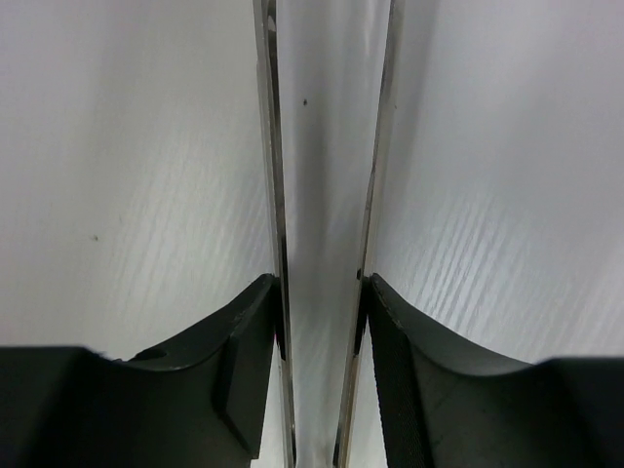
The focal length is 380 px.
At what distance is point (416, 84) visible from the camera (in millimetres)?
136

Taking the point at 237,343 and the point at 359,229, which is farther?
the point at 359,229

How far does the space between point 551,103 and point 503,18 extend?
34mm

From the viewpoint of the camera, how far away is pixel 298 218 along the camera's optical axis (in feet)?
0.489

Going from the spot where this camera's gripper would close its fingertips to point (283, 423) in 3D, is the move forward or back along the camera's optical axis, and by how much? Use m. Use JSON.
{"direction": "forward", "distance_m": 0.019}

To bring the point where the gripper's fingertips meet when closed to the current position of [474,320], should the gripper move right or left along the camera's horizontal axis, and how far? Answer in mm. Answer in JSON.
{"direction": "right", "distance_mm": 63}

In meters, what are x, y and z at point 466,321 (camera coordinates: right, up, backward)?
(0.061, -0.035, -0.154)

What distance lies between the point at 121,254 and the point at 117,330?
0.113ft

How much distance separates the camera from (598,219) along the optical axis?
0.467 ft

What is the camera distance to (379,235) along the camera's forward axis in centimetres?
14.8

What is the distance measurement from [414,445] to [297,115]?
4.39 inches

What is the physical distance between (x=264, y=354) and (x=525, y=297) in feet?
0.342

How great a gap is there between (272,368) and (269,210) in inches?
2.67

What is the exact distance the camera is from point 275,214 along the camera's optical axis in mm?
149

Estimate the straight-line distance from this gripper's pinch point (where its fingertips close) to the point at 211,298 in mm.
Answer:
47

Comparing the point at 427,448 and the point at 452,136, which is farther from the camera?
the point at 452,136

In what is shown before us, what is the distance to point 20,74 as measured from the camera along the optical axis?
14.4 cm

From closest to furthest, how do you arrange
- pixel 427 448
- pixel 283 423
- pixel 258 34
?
pixel 427 448 < pixel 258 34 < pixel 283 423

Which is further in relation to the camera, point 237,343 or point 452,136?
point 452,136

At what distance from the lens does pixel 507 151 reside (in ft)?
0.457

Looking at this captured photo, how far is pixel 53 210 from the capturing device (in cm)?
15.5

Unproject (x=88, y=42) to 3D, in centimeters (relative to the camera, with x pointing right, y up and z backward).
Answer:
(-8.5, 7.1, -14.0)

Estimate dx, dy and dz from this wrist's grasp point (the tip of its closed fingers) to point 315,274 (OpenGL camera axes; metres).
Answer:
(-0.002, 0.003, -0.004)

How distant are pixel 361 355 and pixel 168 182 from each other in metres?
0.105

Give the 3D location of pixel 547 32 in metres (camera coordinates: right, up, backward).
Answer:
(0.080, 0.070, -0.130)

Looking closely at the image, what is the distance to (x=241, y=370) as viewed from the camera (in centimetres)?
9.1

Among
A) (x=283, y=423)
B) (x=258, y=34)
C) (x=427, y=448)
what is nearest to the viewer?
(x=427, y=448)
